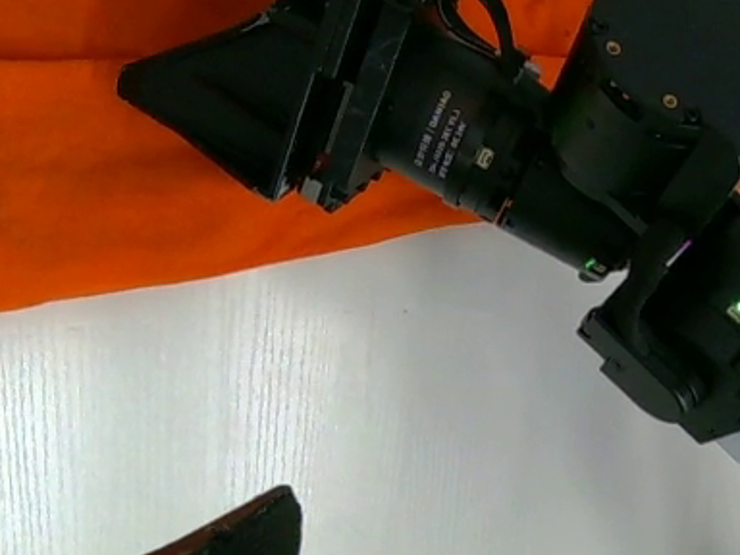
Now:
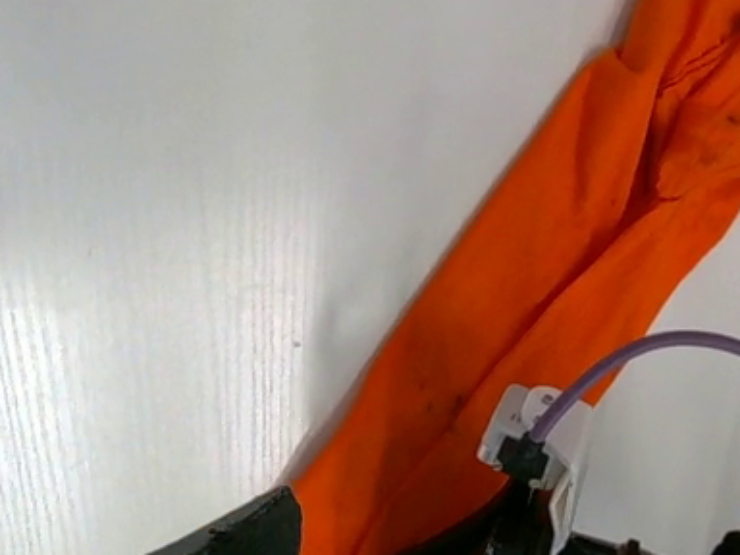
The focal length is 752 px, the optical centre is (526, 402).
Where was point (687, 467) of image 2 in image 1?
[686, 448]
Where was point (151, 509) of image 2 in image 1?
[147, 390]
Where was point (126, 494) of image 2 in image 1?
[124, 369]
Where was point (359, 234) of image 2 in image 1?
hidden
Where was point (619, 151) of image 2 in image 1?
hidden
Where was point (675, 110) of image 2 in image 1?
hidden
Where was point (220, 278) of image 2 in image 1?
hidden
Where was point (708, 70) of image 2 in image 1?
hidden
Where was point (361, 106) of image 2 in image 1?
hidden
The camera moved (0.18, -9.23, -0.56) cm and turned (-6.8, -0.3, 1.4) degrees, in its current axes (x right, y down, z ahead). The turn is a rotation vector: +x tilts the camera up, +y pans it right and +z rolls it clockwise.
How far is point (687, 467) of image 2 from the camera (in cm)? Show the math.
In image 1: (686, 448)
Lens distortion: small
Without the rotation = (686, 448) rotated by (6.8, 0.3, -1.4) degrees = (690, 355)
Parallax in y = 355 − 467 = -112 px
Pixels from centre = 355 − 402 = -47 px
Depth = (focal length × move down − pixels from centre × move ahead) ÷ parallax = (752 × (-9.23) − (-47) × (-0.56)) ÷ (-112) = (-6940.96 − 26.32) ÷ (-112) = -6967.28 ÷ (-112) = 62.2 cm
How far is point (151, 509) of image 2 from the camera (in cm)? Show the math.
In image 1: (147, 390)
Lens distortion: small
Without the rotation = (147, 390) rotated by (6.8, 0.3, -1.4) degrees = (148, 310)
Parallax in y = 310 − 509 = -199 px
Pixels from centre = 310 − 402 = -92 px
Depth = (focal length × move down − pixels from centre × move ahead) ÷ parallax = (752 × (-9.23) − (-92) × (-0.56)) ÷ (-199) = (-6940.96 − 51.52) ÷ (-199) = -6992.48 ÷ (-199) = 35.1 cm
